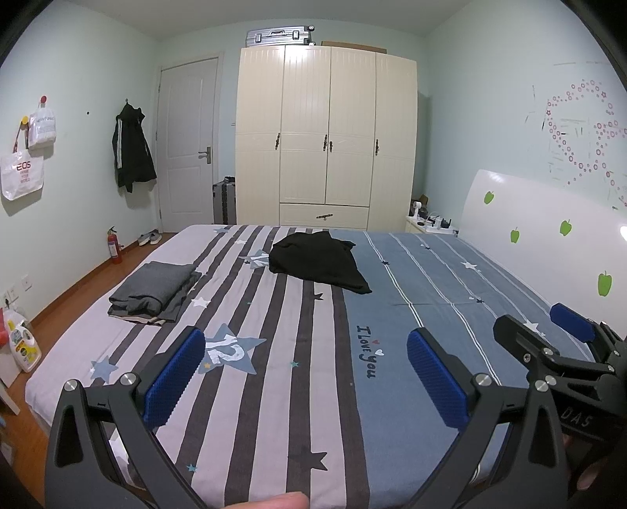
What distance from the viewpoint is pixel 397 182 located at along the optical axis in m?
1.979

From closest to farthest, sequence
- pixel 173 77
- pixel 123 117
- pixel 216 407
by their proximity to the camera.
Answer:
pixel 216 407 → pixel 123 117 → pixel 173 77

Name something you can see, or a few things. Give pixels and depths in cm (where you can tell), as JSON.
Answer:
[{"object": "door", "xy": [188, 145], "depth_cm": 236.3}, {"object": "detergent bottle", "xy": [24, 341]}, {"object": "white headboard", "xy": [549, 251]}, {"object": "crumpled black garment", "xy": [318, 260], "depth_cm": 95.6}, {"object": "striped bed", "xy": [431, 282], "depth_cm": 92.8}, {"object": "cream wardrobe", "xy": [325, 133], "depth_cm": 183.4}]

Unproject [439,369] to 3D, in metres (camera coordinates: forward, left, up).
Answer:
(0.080, -0.054, -0.047)

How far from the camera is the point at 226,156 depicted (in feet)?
7.964

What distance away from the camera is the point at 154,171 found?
2.328 m

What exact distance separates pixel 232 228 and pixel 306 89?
1.328 m

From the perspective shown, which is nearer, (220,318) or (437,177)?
(220,318)

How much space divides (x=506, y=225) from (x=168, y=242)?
2.004 meters

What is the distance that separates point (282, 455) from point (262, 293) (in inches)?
22.00

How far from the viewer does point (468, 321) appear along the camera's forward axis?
675mm

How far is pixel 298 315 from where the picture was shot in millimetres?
707

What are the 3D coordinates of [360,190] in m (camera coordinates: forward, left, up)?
(2.015, -0.453, 0.561)

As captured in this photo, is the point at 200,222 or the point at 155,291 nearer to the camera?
the point at 155,291

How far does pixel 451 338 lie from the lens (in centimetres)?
61.0

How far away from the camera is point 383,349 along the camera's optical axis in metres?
0.583

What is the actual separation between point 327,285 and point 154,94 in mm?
3150

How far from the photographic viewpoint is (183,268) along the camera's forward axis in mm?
808
